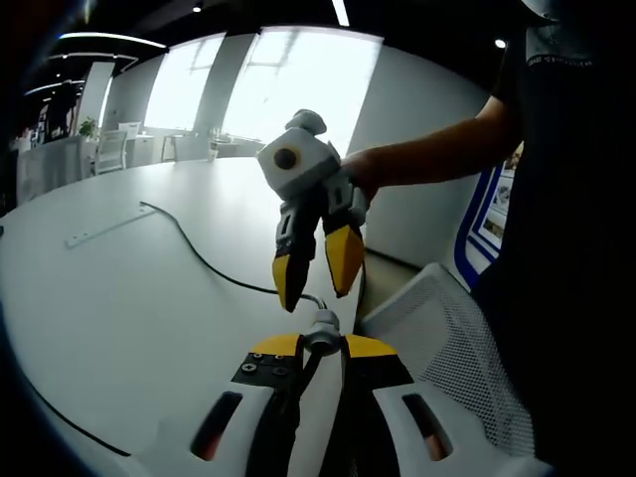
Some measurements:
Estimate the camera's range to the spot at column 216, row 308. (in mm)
278 mm.
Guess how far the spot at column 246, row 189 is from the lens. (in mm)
871 mm.
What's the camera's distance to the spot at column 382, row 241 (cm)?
246.9 cm.
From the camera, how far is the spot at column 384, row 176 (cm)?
28.5 cm.
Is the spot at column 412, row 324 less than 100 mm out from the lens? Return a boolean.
False
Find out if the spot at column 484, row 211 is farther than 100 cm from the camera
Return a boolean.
True
